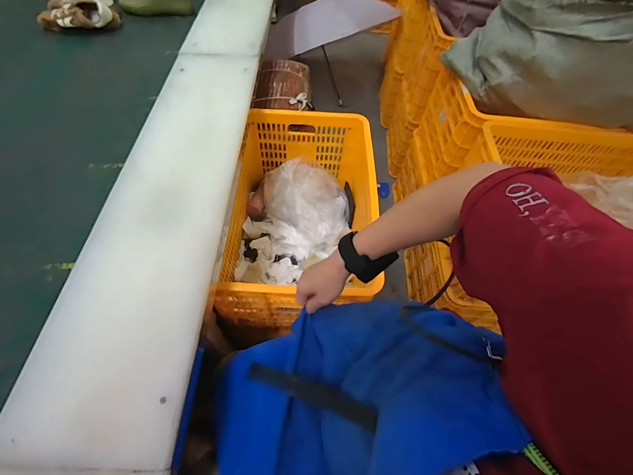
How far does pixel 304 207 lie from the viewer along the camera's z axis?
1.03 m

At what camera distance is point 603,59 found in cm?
75.6

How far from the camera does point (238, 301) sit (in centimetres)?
75.2

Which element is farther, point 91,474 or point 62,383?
point 62,383

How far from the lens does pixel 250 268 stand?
0.91 m

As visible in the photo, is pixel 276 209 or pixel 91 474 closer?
pixel 91 474

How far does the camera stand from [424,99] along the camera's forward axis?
133.5 centimetres

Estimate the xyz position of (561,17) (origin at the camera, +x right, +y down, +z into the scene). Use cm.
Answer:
(57.0, -51.2, 72.2)

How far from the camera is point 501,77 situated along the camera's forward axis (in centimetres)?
87.7

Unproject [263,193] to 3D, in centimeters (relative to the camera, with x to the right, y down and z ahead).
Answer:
(-18.8, -15.5, 108.0)

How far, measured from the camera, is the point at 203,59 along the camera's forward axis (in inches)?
35.26

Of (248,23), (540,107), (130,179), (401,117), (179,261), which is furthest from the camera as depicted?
(401,117)

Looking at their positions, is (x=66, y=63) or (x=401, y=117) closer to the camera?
(x=66, y=63)

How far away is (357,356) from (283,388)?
4.52 inches

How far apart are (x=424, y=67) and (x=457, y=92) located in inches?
18.11

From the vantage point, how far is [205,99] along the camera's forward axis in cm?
80.0

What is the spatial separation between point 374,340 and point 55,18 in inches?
55.59

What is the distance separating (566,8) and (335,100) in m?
1.41

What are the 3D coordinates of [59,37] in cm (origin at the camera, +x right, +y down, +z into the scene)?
(-86.8, -67.3, 100.3)

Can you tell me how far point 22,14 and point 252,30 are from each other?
960 millimetres

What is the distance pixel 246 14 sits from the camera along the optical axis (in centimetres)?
108.7

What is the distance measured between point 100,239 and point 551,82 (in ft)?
3.67

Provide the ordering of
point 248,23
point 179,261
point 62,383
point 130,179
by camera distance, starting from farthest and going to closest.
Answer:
1. point 248,23
2. point 130,179
3. point 179,261
4. point 62,383
